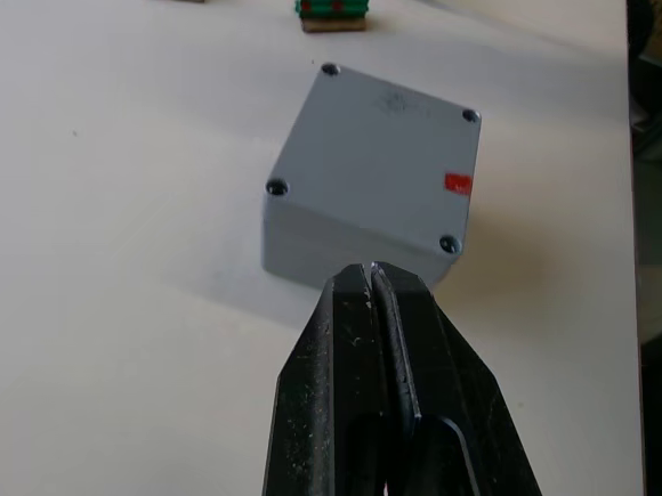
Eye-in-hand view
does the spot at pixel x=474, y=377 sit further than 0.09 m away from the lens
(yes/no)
no
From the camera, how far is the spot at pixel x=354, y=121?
It's 0.172 m away.
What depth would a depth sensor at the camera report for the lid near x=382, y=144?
The lid near x=382, y=144 sits about 0.169 m away.
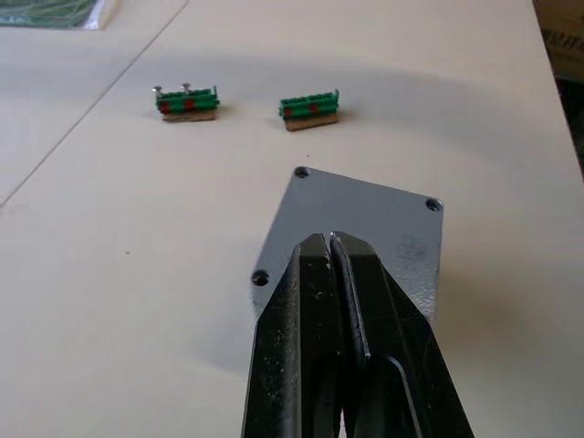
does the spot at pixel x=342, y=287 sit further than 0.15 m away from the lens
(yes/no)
no
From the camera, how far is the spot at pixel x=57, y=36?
It's 0.350 m away.
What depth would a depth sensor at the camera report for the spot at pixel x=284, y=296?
The spot at pixel x=284, y=296 sits about 0.070 m away.
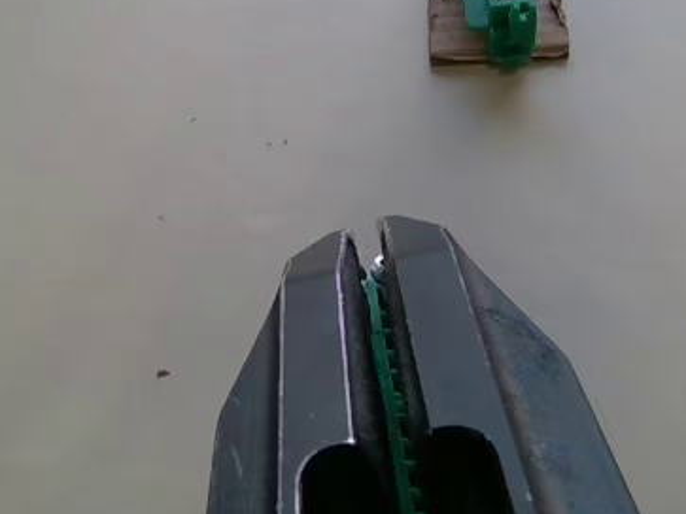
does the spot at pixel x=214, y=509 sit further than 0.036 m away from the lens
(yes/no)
yes
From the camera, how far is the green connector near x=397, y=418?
It's 0.070 m away.
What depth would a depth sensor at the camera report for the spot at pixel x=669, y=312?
The spot at pixel x=669, y=312 sits about 0.109 m away.
